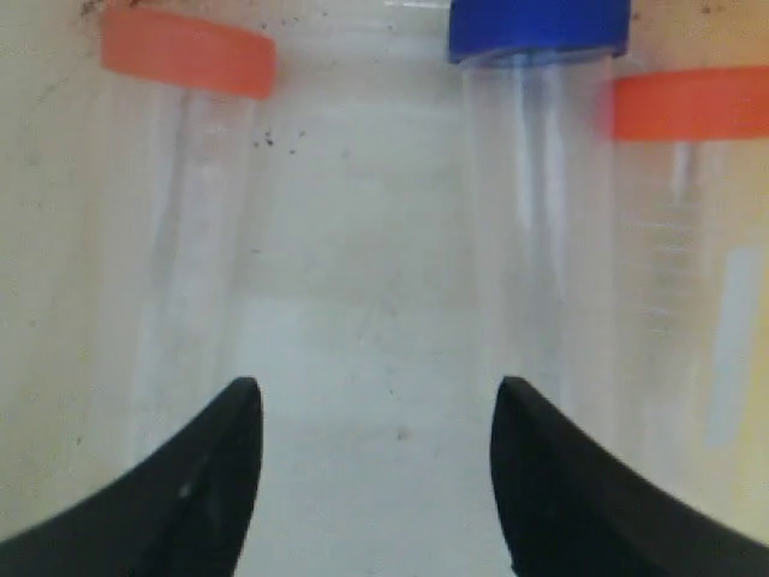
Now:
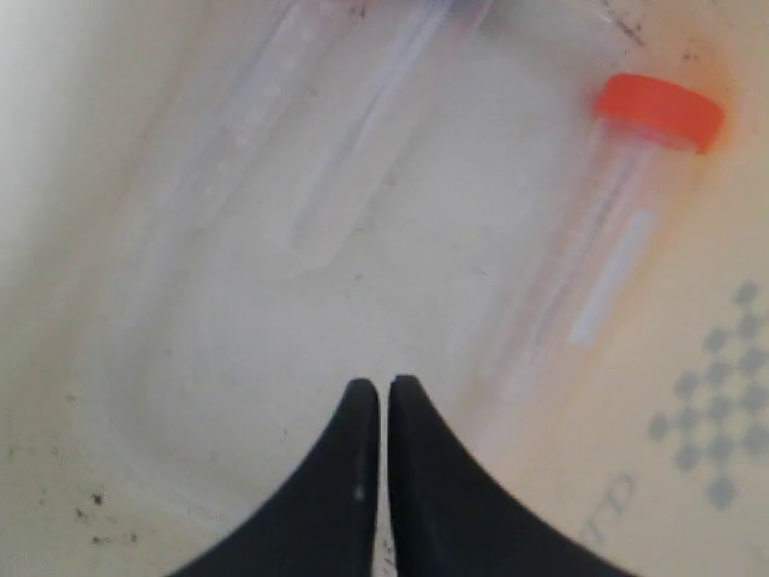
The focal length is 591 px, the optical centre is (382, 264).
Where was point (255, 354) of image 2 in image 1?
hidden
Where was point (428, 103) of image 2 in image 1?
[424, 155]
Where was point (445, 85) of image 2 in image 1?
[446, 131]
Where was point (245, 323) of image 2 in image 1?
hidden
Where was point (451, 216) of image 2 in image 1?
[460, 297]
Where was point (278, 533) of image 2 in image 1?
on the gripper
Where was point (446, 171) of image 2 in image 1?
[452, 240]
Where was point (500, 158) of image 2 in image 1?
[523, 221]
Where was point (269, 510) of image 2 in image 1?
on the gripper
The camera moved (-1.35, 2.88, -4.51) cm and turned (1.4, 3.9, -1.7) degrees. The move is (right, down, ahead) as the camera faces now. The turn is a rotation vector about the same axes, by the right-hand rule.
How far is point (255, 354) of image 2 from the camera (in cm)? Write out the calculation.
In image 1: hidden, so can't triangulate
Depth ≈ 21.1 cm
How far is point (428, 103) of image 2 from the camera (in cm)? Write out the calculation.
In image 1: (424, 155)
Lens distortion: small
Without the rotation = (424, 155) rotated by (-1.4, -3.9, 1.7) degrees = (387, 171)
Parallax in y = 171 - 103 = 68 px
Pixels from centre = 171 - 264 = -93 px
Depth = (focal length * move down - pixels from centre * move ahead) / parallax = (591 * 2.88 - (-93) * (-4.51)) / 68 = (1702.08 - 419.43) / 68 = 1282.65 / 68 = 18.9 cm
